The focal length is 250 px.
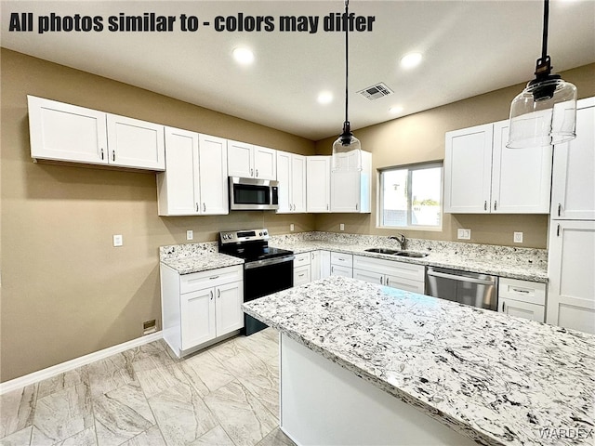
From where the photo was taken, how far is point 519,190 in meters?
2.40

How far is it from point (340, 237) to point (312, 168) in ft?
4.12

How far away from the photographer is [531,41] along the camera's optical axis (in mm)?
1911

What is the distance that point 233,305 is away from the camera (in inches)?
112

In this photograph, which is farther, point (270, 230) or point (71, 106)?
point (270, 230)

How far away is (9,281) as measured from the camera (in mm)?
2068

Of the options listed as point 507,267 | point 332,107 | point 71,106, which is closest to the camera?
point 71,106

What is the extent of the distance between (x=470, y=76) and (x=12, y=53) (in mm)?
3986

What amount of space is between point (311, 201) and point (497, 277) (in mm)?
2537

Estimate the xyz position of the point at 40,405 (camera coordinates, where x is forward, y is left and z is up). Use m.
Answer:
(1.92, 1.95, -1.39)

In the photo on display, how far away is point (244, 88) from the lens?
8.79ft

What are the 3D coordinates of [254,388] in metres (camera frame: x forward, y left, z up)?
(2.10, 0.36, -1.38)

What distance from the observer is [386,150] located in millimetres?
3730

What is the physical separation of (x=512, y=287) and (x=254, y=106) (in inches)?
130

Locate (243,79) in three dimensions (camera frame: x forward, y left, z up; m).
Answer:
(2.48, 0.53, 1.41)

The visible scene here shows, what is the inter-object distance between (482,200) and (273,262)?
2400 mm

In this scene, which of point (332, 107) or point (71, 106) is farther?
point (332, 107)

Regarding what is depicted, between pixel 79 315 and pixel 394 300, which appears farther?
pixel 79 315

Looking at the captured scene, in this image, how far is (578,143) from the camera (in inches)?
76.3

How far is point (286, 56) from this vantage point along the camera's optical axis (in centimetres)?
211

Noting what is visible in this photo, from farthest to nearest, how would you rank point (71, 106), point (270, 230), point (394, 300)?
point (270, 230), point (71, 106), point (394, 300)

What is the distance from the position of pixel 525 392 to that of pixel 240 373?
212 cm

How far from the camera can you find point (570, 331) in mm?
1128
